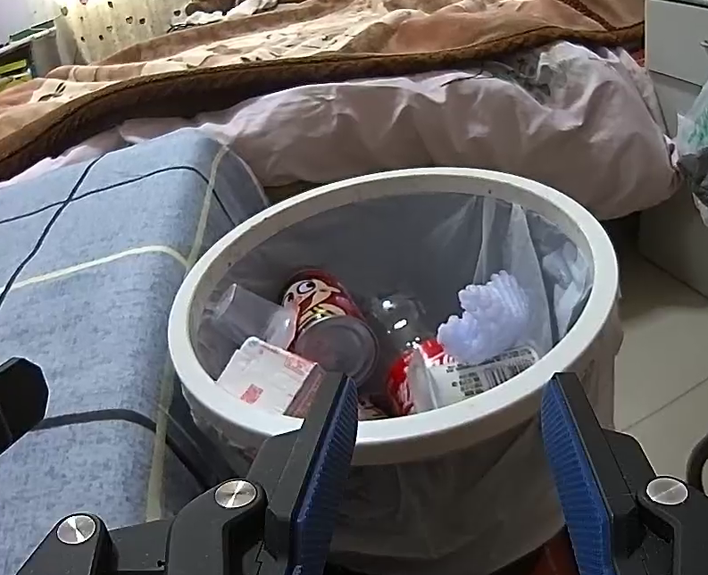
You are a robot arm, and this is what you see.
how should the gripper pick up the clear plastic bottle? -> gently, so it doesn't get crushed
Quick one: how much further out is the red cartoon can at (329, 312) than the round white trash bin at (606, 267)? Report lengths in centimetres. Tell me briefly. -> 6.0 cm more distance.
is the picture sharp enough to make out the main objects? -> yes, it's a bit soft but the main objects are easy to make out.
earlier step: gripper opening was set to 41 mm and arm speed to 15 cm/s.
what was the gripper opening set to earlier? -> 41 mm
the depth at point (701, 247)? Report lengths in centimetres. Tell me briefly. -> Somewhere near 86.9 cm.
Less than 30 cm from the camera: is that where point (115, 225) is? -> no
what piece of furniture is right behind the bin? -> a bed with rumpled bedding
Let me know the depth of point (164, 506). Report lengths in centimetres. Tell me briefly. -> Looks like 21.2 cm.
